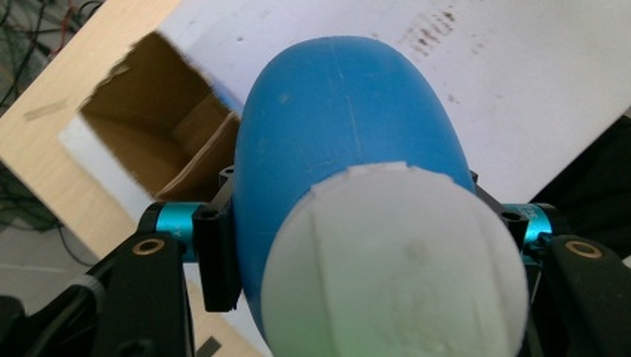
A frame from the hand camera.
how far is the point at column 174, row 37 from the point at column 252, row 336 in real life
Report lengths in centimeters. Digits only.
41.5
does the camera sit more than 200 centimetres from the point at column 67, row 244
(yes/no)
no
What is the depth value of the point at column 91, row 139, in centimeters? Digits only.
44.2
